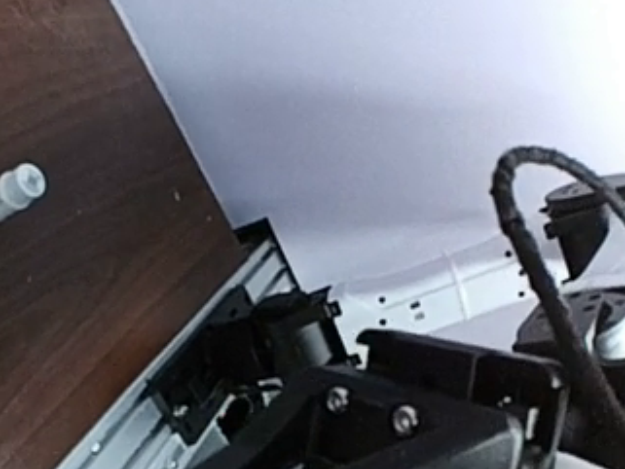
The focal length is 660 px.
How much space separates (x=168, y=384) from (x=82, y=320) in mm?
100

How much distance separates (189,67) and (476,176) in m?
0.345

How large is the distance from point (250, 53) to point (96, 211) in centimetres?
27.7

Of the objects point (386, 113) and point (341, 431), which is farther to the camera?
point (386, 113)

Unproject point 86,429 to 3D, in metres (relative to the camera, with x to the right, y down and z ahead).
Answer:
(-0.170, 0.145, 0.457)

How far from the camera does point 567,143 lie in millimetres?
664

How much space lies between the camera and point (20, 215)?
1.535 feet

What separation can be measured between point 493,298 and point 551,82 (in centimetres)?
27.2

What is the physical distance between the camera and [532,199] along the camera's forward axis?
27.50 inches

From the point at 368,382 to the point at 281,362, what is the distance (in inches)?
14.80

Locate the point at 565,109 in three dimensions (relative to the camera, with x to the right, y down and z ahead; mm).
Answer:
(265, -135, 651)

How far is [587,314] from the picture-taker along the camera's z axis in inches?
10.83

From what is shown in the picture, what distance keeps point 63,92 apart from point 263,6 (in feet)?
0.824

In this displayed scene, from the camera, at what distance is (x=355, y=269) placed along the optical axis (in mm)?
785

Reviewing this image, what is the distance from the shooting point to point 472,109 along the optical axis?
681 millimetres

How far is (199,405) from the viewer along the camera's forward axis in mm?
569

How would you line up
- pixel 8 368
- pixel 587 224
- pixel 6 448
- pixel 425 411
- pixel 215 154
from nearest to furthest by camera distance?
pixel 425 411
pixel 6 448
pixel 8 368
pixel 587 224
pixel 215 154

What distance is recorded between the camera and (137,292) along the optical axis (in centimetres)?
56.1

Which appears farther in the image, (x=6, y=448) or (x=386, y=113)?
(x=386, y=113)

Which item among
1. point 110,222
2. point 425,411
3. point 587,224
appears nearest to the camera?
point 425,411

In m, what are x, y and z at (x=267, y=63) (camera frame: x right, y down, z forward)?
(-0.047, -0.192, 0.719)

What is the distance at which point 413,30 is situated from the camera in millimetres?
667
